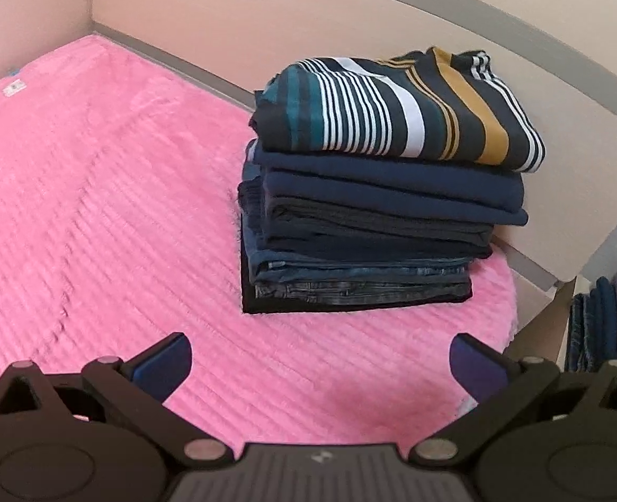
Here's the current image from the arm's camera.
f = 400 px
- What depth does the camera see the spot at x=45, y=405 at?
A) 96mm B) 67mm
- B
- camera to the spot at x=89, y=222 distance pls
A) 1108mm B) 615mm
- B
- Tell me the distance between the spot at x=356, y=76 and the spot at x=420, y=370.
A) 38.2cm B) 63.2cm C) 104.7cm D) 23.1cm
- A
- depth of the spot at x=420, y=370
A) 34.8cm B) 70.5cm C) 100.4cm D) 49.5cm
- D
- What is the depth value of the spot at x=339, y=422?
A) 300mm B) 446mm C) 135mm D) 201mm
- B
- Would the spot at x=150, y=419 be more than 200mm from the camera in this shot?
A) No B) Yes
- A
